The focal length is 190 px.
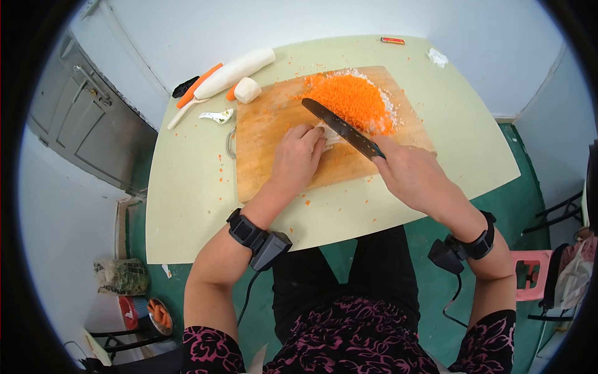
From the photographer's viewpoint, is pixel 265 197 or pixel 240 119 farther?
pixel 240 119

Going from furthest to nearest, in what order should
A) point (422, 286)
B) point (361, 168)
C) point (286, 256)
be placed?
1. point (422, 286)
2. point (286, 256)
3. point (361, 168)

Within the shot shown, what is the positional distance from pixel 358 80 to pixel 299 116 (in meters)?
0.145

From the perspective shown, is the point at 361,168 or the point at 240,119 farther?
the point at 240,119

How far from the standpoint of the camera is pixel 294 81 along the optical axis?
0.397m

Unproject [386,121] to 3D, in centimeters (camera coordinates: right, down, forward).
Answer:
(14.2, -12.6, 32.9)

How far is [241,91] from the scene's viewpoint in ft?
1.150

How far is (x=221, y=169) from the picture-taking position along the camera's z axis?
1.195ft

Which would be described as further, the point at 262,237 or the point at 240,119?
the point at 240,119

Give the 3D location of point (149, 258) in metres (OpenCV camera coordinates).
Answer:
(-0.395, 0.171, 0.315)

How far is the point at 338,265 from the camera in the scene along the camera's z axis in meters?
0.929

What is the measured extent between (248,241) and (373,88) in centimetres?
35.4

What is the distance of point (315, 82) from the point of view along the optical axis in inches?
14.63

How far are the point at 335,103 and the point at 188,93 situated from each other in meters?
0.441

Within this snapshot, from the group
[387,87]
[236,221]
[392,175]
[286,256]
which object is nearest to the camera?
[392,175]

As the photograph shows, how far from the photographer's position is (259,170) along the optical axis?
1.096ft

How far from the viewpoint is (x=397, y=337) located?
0.656 feet

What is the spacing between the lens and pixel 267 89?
1.316 feet

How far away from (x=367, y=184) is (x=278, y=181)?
0.497 ft

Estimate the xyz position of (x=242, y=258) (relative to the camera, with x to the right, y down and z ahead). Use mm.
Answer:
(-104, 105, 263)

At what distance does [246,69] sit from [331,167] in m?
0.355

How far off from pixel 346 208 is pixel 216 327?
0.271 meters

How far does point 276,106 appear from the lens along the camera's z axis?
379 millimetres
